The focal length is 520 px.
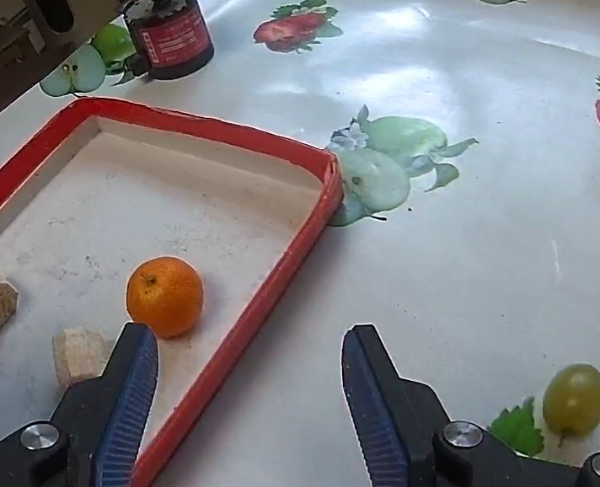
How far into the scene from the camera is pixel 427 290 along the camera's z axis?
8.94 inches

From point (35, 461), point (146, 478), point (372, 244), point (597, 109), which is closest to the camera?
point (35, 461)

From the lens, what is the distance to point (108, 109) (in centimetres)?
32.3

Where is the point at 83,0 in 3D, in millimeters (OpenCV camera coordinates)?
(-832, -942, 1728)

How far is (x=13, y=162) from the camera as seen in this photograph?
0.986 ft

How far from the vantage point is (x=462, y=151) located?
10.82 inches

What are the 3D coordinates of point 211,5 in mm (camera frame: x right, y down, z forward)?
(-81, -223, 445)

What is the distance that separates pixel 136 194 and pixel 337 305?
5.62 inches

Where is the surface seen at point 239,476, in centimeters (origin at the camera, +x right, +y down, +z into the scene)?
(-2.2, 9.2, 19.0)

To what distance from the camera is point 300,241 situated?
0.22m

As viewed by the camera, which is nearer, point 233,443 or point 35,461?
point 35,461

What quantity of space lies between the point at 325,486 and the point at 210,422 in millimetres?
56

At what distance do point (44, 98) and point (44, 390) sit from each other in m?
0.26

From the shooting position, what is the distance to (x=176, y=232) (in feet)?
0.89

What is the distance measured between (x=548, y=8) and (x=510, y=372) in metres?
0.31

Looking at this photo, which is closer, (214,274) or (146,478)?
(146,478)

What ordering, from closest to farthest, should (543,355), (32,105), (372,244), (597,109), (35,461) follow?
(35,461) → (543,355) → (372,244) → (597,109) → (32,105)

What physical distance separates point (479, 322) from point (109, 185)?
0.748 feet

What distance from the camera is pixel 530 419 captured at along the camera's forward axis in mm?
182

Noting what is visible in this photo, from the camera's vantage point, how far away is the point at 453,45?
1.115ft

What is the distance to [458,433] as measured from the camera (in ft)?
0.27

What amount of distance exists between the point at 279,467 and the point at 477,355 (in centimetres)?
9.1

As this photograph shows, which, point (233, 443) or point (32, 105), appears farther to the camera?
point (32, 105)
